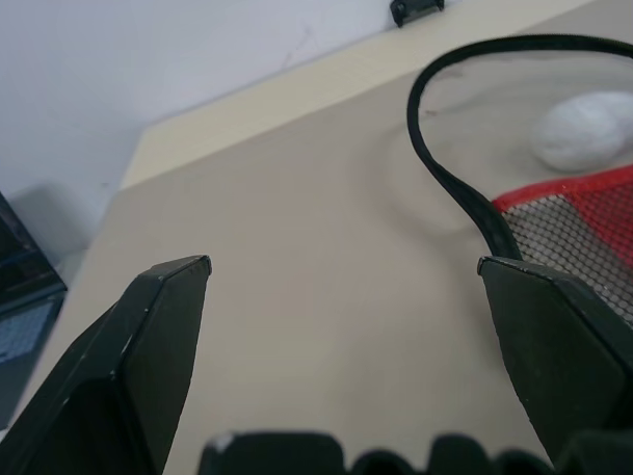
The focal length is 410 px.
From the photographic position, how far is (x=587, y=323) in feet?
0.22

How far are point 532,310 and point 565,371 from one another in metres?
0.01

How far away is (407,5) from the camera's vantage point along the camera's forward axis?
0.61 metres

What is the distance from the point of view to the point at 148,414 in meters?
0.07

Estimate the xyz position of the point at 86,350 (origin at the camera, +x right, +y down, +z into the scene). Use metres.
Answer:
(-0.035, 0.017, 0.061)

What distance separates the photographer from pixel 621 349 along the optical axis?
6.1 centimetres

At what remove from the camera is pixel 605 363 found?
6.2cm

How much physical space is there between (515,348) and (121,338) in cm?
7.8

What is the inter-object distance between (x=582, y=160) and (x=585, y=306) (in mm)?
218

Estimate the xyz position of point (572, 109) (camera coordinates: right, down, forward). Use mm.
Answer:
(154, -77, 245)

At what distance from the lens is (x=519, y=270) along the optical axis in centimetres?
8.6

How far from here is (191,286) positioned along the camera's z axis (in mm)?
89

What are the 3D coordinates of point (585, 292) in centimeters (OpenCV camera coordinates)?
(4.7, 1.0, 7.1)

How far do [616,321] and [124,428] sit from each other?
7.9 centimetres

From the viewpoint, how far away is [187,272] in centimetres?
8.5

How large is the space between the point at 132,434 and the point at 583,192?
0.23m

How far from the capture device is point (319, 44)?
0.66 meters
